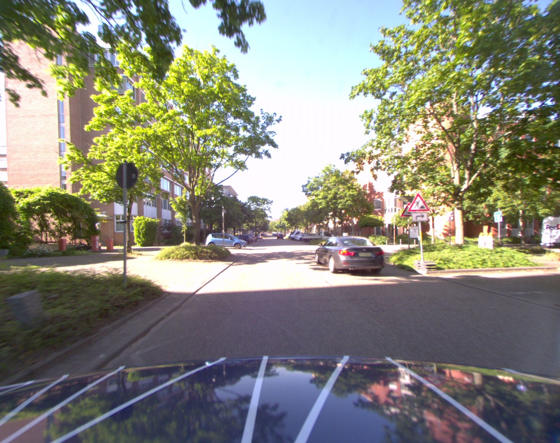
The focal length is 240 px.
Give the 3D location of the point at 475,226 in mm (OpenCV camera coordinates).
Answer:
(27478, 805, 35614)

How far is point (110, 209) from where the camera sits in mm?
28403

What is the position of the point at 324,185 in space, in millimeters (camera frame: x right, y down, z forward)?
(5268, -4255, 29511)

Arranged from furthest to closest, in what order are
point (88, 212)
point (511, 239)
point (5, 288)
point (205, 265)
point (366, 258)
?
point (511, 239) > point (88, 212) > point (205, 265) > point (366, 258) > point (5, 288)

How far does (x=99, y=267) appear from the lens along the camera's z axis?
10.4m

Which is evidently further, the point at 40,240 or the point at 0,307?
the point at 40,240

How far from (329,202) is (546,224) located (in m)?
18.8

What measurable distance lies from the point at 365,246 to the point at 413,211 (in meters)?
2.27

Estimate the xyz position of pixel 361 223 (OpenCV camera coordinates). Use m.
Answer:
(13.39, 0.45, 40.36)

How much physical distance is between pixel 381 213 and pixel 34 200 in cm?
4526

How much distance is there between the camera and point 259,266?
1208cm

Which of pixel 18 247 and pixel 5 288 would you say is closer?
pixel 5 288

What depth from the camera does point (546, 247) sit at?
61.3 feet

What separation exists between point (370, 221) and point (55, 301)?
39.9 meters

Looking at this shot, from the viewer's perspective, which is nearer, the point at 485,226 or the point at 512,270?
the point at 512,270

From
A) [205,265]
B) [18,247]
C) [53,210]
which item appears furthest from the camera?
[53,210]

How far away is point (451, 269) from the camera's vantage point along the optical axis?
9.18 metres

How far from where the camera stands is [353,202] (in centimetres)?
2894

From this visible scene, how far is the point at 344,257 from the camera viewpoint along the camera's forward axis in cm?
779

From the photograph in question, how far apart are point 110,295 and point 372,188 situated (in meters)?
46.0

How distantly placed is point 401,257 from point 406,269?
1.36 metres

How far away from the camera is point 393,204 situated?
41740 mm

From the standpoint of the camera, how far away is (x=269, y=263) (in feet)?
43.8
